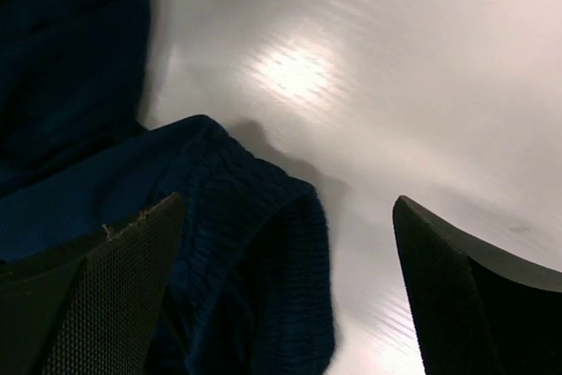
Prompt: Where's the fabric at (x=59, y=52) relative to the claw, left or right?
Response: The answer is left.

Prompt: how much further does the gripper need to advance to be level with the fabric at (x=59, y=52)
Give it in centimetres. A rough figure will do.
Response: 9 centimetres ahead.

